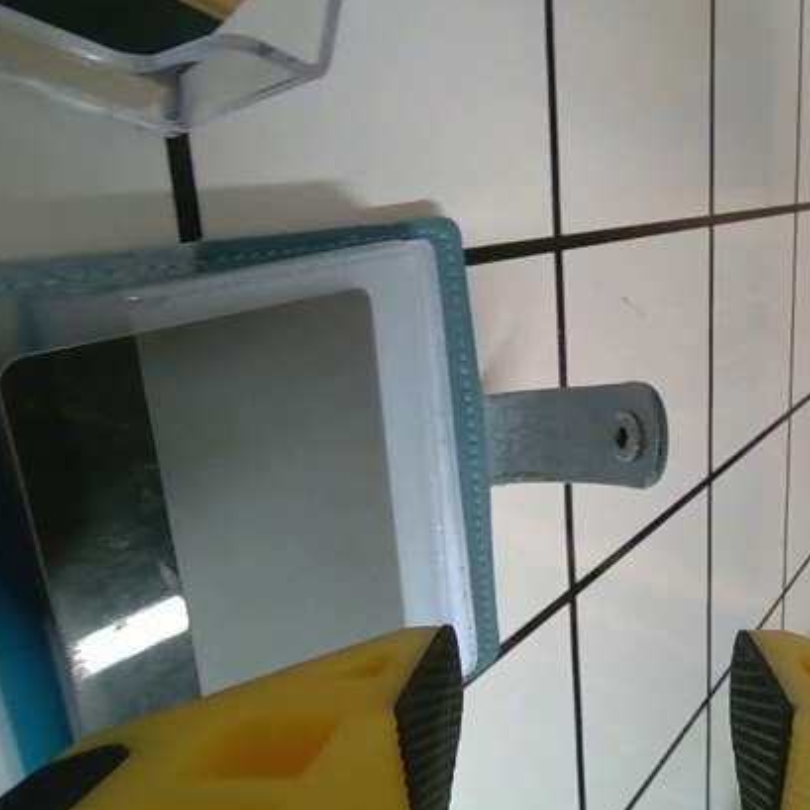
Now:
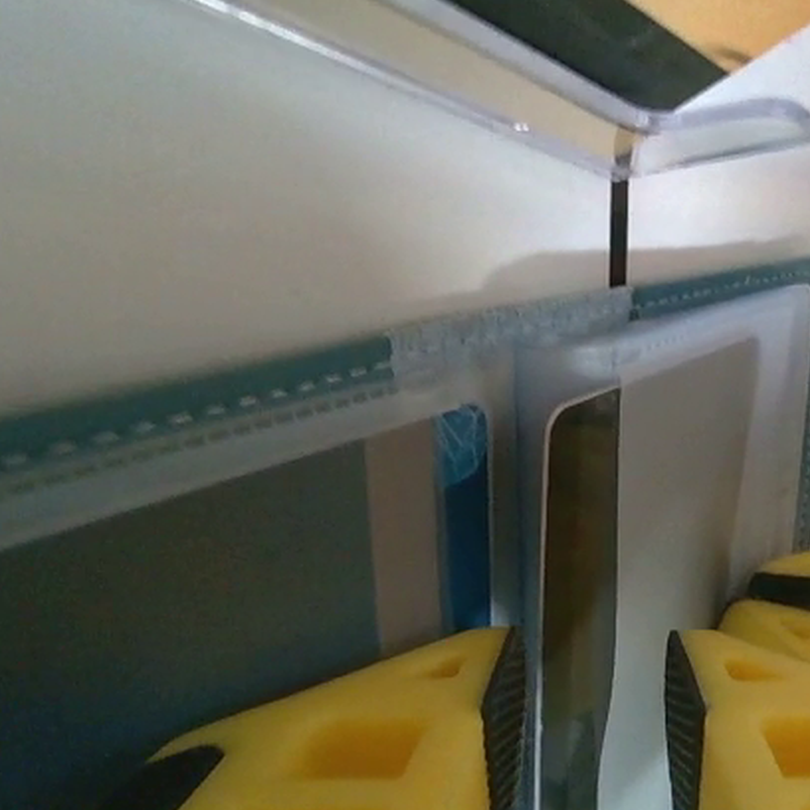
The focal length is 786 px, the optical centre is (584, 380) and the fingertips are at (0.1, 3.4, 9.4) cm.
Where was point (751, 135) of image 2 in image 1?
[259, 79]
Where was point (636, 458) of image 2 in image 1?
[188, 400]
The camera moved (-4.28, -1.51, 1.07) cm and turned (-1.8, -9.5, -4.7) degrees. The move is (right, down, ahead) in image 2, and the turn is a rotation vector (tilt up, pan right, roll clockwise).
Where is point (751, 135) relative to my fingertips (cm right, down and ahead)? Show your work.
Same point in image 1: (259, 79)
Lens distortion: small
Corrected for the turn = (259, 79) rotated by (1.8, 9.5, 4.7) degrees = (425, 47)
Shift in x = 425 - 751 = -326 px
Pixels from centre = 425 - 584 = -159 px
Depth = (focal length * move right - pixels from centre * move ahead) / shift = (786 * (-4.28) - (-159) * 1.07) / (-326) = (-3364.08 - (-170.13)) / (-326) = -3193.95 / (-326) = 9.8 cm
Right of the camera = (x - centre x) * depth / focal length = (751 - 584) * 9.8 / 786 = 2.1 cm
Down from the camera = (y - centre y) * depth / focal length = (135 - 380) * 9.8 / 786 = -3.1 cm
Offset = (right, down, depth) - fingertips = (2.1, -3.1, 9.8) - (0.1, 3.4, 9.4) = (2.0, -6.5, 0.4) cm
If I closed now, would that point be between the fingertips? no
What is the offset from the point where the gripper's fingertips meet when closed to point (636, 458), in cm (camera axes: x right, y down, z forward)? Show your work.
Same point in image 1: (188, 400)
Lens distortion: small
Corrected for the turn = (188, 400) rotated by (1.8, 9.5, 4.7) degrees = (341, 349)
Shift in x = 341 - 636 = -295 px
Pixels from centre = 341 - 584 = -243 px
Depth = (focal length * move right - pixels from centre * move ahead) / shift = (786 * (-4.28) - (-243) * 1.07) / (-295) = (-3364.08 - (-260.01)) / (-295) = -3104.07 / (-295) = 10.5 cm
Right of the camera = (x - centre x) * depth / focal length = (636 - 584) * 10.5 / 786 = 0.7 cm
Down from the camera = (y - centre y) * depth / focal length = (458 - 380) * 10.5 / 786 = 1.0 cm
Offset = (right, down, depth) - fingertips = (0.7, 1.0, 10.5) - (0.1, 3.4, 9.4) = (0.6, -2.4, 1.1) cm
If I closed now, would that point be between the fingertips? no
